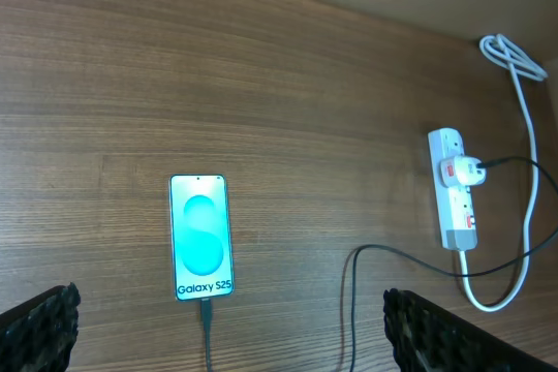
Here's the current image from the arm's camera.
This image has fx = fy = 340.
What would the phone seen at (198, 190) measure tip to tip (cm)?
14.3

Could you tell me the width of the phone seen at (198, 190) (cm)?
6.9

